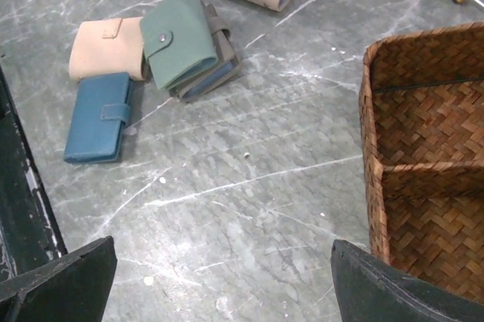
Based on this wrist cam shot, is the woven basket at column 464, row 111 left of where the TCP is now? nope
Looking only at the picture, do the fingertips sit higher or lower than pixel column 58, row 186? lower
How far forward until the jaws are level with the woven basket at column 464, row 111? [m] 0.193 m
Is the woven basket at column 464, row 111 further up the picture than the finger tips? yep
